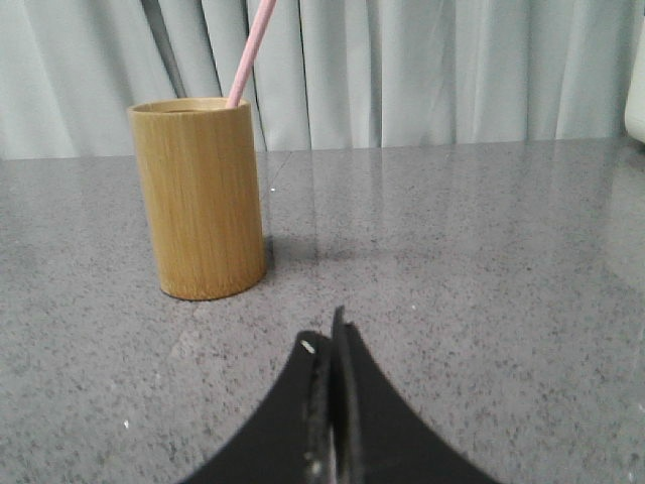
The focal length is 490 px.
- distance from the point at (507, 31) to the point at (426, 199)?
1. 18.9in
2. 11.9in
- 2
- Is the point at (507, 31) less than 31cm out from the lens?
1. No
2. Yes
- 1
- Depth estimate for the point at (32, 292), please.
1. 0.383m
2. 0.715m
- 1
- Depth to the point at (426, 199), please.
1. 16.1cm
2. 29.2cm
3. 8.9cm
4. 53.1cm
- 4
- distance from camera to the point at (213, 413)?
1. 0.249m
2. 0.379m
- 1
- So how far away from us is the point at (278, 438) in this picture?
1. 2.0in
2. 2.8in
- 2
